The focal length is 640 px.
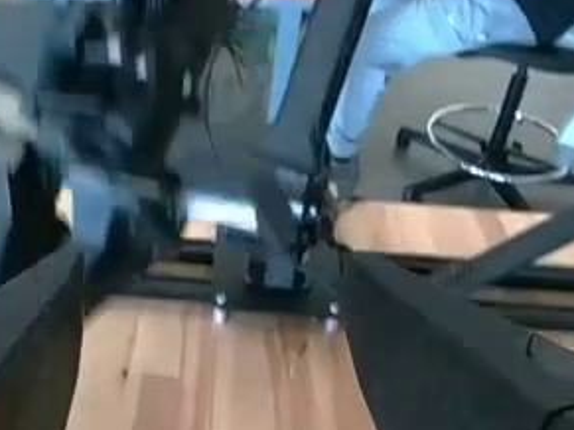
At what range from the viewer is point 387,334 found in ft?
0.310

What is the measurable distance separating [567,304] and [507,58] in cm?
145.0

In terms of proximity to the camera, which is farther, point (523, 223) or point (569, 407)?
point (523, 223)

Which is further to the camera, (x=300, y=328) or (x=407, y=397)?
(x=300, y=328)

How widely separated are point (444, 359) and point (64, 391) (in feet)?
0.166

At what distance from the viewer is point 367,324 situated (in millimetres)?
101

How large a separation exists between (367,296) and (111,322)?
1.744 ft

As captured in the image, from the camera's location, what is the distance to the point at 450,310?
0.287ft

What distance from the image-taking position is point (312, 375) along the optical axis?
0.580m

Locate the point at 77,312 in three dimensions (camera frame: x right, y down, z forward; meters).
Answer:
(-0.031, 0.015, 0.093)

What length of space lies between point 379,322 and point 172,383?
1.593ft

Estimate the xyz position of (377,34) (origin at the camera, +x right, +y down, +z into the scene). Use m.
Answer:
(0.261, -0.538, 1.946)

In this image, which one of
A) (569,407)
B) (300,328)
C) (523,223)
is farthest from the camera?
(523,223)

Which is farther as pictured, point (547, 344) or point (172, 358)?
point (172, 358)

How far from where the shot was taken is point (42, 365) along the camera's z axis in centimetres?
7.7

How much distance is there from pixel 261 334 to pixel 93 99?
0.401m

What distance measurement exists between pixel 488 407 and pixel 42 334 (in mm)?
51

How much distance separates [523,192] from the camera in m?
2.235

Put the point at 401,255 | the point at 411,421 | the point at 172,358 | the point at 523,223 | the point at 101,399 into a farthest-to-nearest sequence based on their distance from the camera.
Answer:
the point at 523,223 > the point at 401,255 > the point at 172,358 > the point at 101,399 > the point at 411,421

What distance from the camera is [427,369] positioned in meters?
0.086

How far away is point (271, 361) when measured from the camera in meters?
0.584

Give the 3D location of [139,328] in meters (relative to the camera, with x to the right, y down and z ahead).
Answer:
(-0.139, 0.106, 0.592)

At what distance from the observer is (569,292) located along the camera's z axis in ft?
2.241
